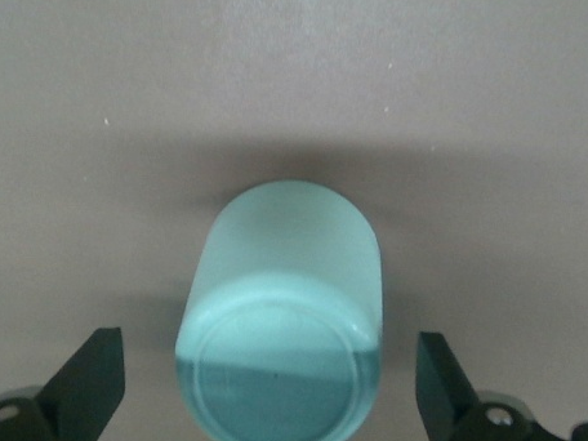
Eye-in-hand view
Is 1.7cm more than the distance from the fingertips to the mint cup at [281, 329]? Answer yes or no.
No.

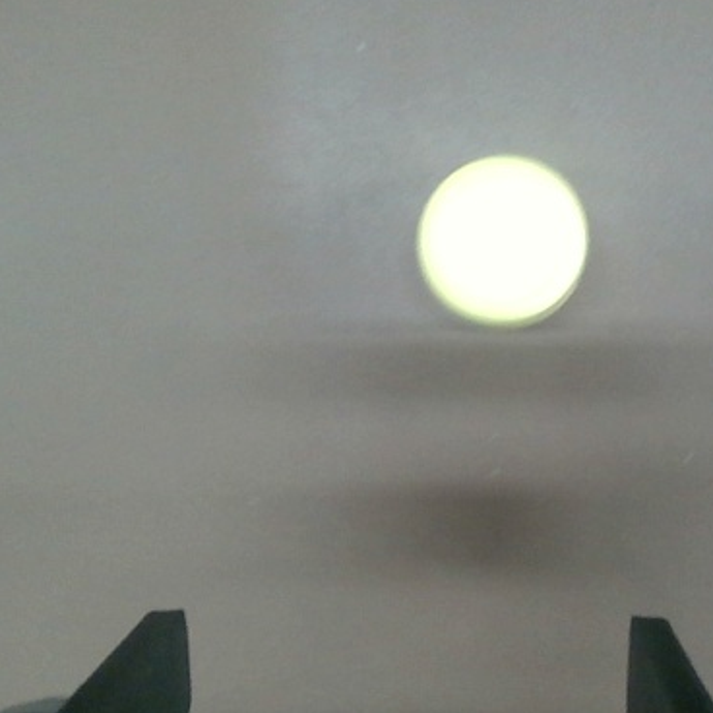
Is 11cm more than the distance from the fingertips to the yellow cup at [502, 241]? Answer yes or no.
No.

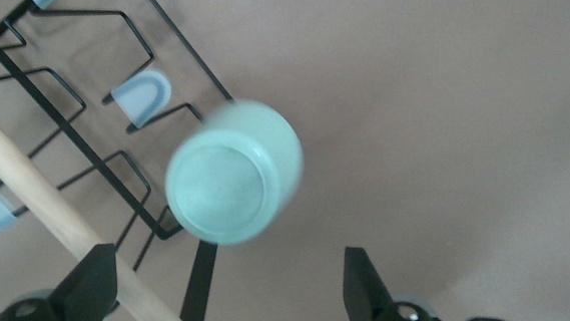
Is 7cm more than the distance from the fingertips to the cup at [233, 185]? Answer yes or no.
Yes.

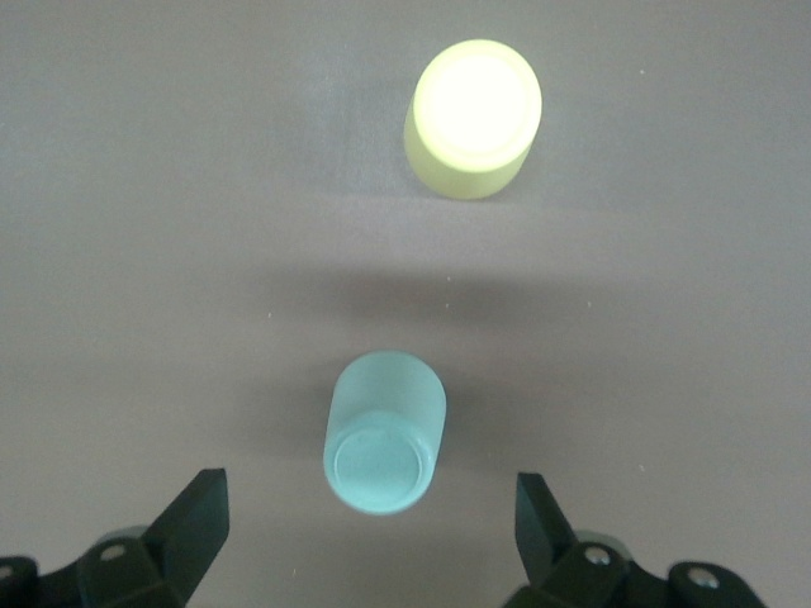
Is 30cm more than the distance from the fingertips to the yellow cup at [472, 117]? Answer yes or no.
Yes.

